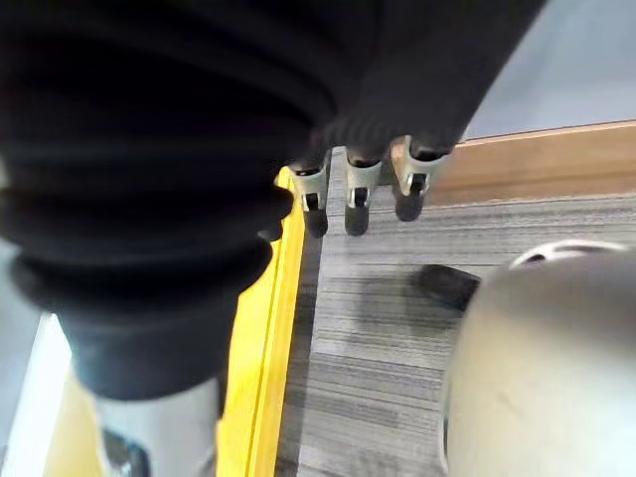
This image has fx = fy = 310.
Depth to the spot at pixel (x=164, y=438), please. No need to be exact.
From the lens, the spot at pixel (x=164, y=438) is about 4 inches away.

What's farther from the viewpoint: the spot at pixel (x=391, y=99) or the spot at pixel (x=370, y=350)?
In this photo, of the spot at pixel (x=391, y=99) and the spot at pixel (x=370, y=350), the more distant one is the spot at pixel (x=370, y=350).

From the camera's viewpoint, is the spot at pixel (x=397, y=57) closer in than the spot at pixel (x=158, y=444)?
Yes.

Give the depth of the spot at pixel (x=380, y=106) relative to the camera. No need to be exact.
The depth of the spot at pixel (x=380, y=106) is 4 inches.

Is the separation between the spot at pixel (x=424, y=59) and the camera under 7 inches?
Yes.

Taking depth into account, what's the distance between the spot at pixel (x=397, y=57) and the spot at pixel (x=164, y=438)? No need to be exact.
The direct distance between the spot at pixel (x=397, y=57) and the spot at pixel (x=164, y=438) works out to 5 inches.

